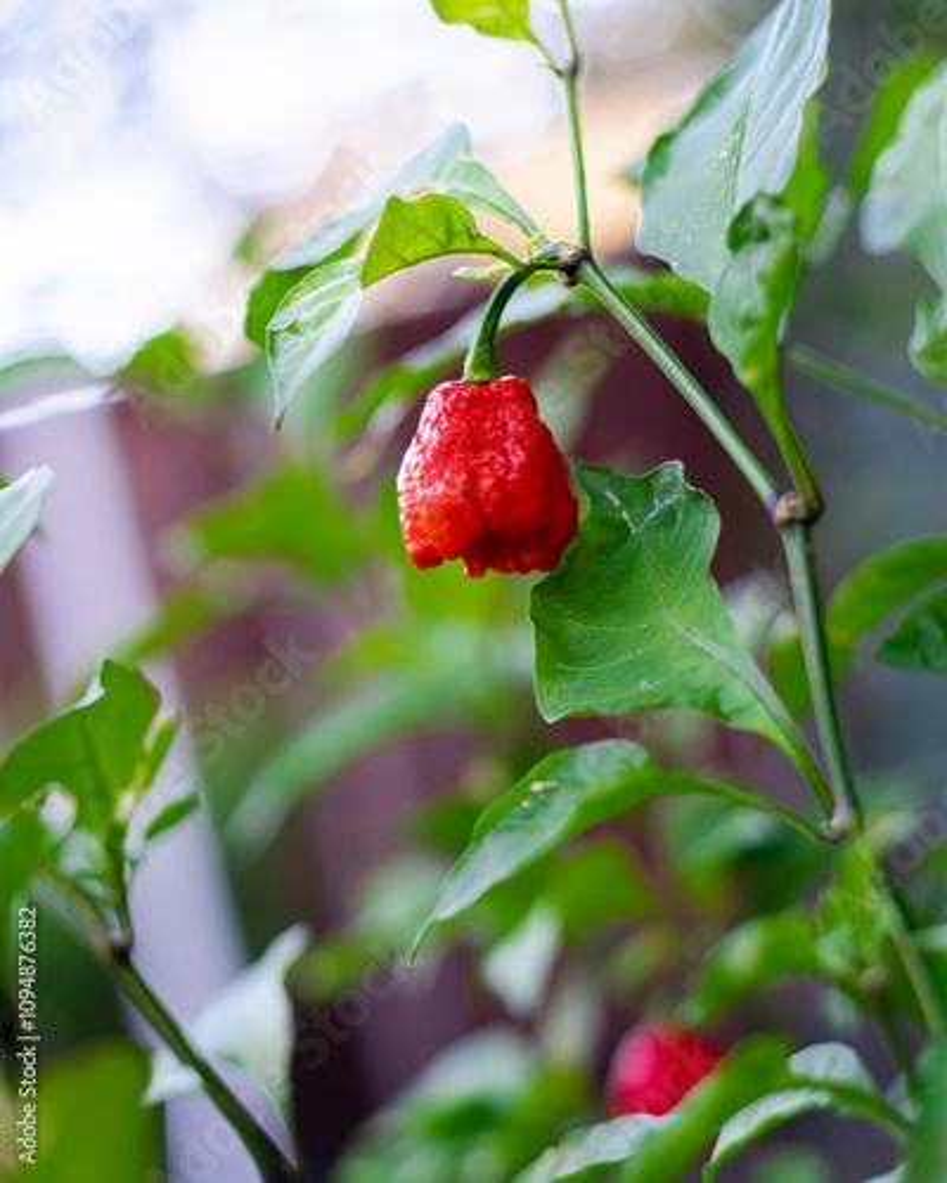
### Would a 19 millimetres slot accommodate the carolina reaper pepper at column 486, row 481 widthwise?
No.

### Can you estimate how long the green plant stem at column 820, row 673 is? Measure in millimeters. A rough figure will do.
Approximately 61 millimetres.

